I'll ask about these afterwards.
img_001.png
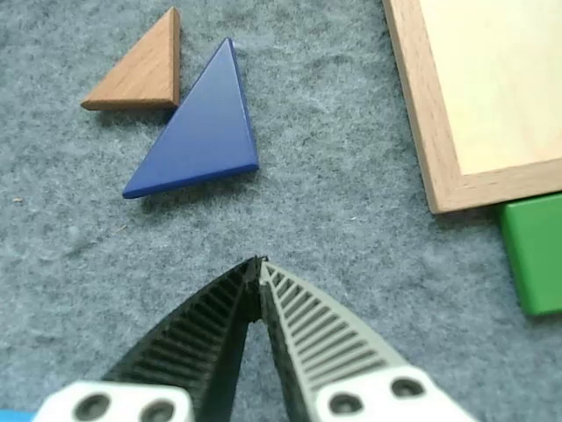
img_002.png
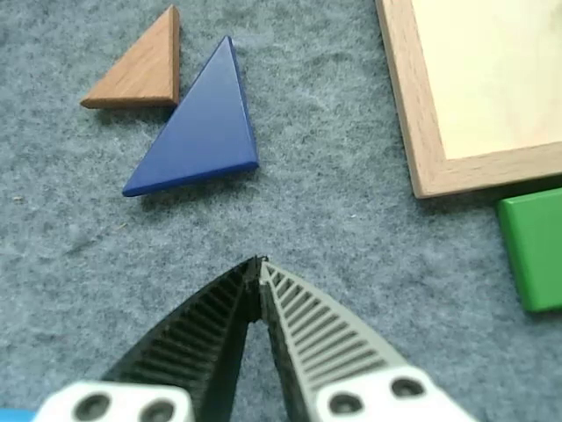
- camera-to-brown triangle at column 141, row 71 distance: 13.7 centimeters
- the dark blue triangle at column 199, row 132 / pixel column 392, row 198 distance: 6.9 centimeters
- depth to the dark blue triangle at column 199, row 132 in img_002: 13.4 centimeters
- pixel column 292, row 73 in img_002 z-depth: 14.2 centimeters
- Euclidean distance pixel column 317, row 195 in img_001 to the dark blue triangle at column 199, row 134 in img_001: 4.5 centimeters
